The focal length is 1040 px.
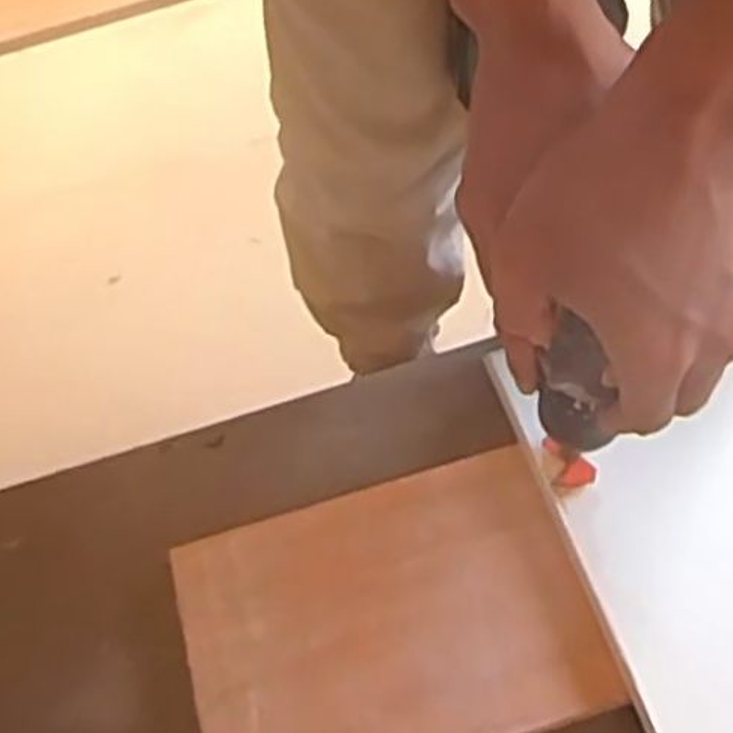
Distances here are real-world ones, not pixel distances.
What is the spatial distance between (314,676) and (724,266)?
0.313 meters

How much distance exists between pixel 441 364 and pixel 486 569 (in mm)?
145

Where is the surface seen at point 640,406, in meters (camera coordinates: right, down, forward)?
(0.104, 0.015, 0.393)

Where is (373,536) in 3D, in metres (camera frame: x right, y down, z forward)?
(0.004, 0.092, 0.584)

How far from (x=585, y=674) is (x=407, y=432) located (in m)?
0.172

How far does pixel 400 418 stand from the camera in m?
0.643

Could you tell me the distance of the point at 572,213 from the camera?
35.4 centimetres

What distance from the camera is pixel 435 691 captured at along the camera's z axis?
1.776 ft

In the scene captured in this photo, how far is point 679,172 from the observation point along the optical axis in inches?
13.32

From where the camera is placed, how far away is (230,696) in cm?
55.0

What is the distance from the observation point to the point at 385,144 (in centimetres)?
54.8

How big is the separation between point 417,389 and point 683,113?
34.6 cm

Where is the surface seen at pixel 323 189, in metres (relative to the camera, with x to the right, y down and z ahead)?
(-0.024, -0.101, 0.592)

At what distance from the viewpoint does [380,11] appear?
1.590 feet

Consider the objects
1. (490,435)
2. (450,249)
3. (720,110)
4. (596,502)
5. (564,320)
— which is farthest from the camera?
(450,249)

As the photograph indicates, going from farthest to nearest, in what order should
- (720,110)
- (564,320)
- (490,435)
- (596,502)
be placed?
(490,435), (596,502), (564,320), (720,110)

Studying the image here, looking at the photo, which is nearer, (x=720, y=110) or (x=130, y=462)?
(x=720, y=110)

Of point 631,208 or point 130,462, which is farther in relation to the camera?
point 130,462

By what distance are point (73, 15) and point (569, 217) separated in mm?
1066

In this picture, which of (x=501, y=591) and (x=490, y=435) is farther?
(x=490, y=435)

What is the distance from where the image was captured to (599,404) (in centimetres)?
44.0

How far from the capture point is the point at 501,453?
0.605 meters

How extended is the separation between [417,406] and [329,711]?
0.188 metres
